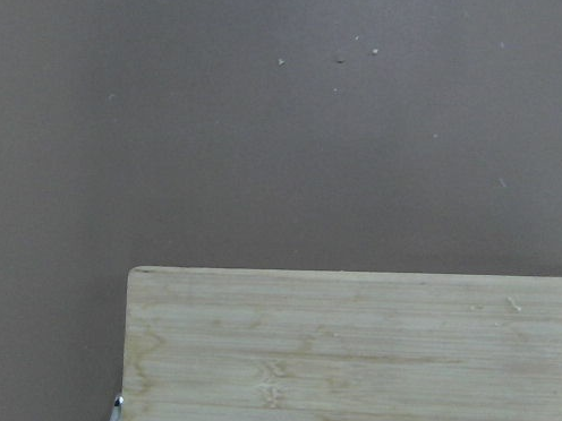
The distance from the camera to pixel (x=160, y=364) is 25.8 cm.
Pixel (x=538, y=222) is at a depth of 26.7 cm.
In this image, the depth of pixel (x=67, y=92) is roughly 28.8 cm.
